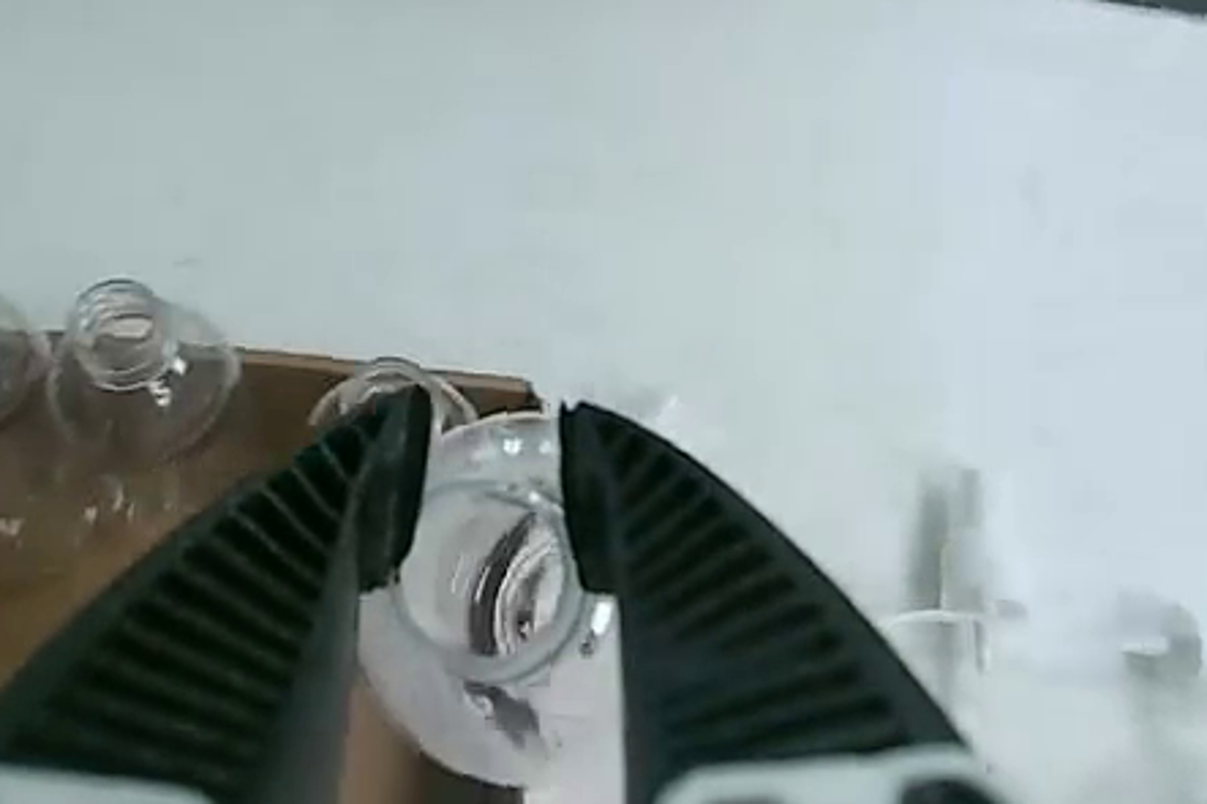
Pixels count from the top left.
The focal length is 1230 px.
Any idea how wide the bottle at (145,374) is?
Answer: 34 millimeters
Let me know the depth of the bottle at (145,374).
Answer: 252 millimeters
